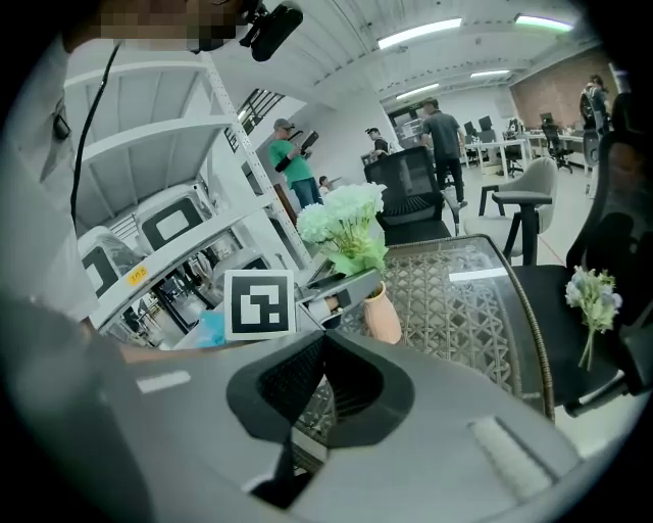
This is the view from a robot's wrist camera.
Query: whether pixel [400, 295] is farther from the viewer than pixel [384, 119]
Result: Nope
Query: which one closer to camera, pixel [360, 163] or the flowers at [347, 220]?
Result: flowers at [347, 220]
